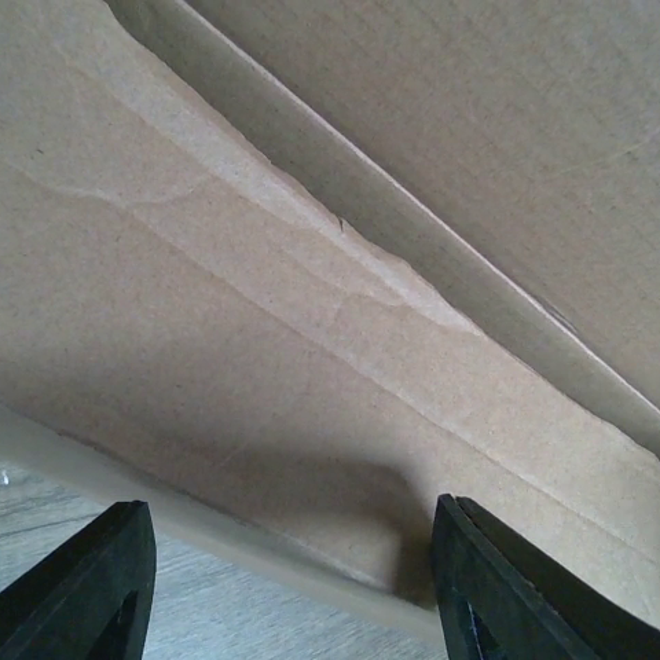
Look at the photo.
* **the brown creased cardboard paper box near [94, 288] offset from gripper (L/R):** left by 1.2 inches
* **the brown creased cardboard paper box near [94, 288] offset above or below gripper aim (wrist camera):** up by 1.8 inches
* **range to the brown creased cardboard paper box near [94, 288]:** 3.1 inches
